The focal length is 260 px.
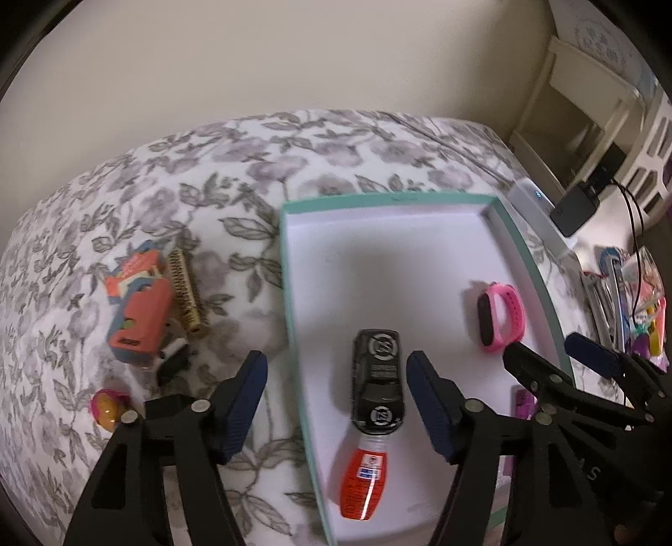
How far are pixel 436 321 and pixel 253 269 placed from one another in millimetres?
159

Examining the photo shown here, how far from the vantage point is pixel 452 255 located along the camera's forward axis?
0.740 ft

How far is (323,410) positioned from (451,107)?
52.0cm

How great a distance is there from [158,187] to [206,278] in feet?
0.583

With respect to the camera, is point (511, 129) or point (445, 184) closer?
point (445, 184)

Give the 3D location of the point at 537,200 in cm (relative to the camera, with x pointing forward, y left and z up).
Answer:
(24.2, -26.0, 11.3)

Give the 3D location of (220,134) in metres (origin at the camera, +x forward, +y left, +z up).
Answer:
(0.313, 0.174, 0.234)

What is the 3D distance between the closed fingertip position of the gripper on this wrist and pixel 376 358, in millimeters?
34

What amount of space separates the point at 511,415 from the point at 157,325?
11.14 inches

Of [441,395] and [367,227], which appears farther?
[367,227]

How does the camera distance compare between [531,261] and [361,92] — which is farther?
[361,92]

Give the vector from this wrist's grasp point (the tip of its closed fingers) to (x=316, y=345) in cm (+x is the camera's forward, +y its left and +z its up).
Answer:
(5.6, 1.3, -0.7)

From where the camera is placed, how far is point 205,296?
0.663 feet

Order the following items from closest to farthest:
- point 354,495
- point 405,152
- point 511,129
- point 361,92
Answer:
1. point 354,495
2. point 405,152
3. point 361,92
4. point 511,129

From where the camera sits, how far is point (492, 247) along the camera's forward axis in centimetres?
23.4

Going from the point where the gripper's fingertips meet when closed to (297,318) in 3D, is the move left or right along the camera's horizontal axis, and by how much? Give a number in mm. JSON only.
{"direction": "left", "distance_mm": 28}

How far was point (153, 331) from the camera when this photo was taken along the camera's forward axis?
13.8 cm

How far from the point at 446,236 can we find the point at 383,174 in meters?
0.104

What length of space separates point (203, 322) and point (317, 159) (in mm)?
221

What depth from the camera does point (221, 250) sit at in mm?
222

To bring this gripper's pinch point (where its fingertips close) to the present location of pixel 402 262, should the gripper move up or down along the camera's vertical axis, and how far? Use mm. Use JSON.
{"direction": "up", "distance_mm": 57}

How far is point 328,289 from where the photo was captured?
20.6 centimetres

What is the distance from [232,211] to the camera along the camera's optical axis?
243 millimetres

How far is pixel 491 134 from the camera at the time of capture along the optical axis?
35.9cm

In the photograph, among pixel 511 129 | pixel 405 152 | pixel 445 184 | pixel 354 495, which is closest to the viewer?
pixel 354 495

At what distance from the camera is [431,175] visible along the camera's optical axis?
28.0cm

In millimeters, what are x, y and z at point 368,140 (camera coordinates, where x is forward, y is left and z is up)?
(306, -45, 199)
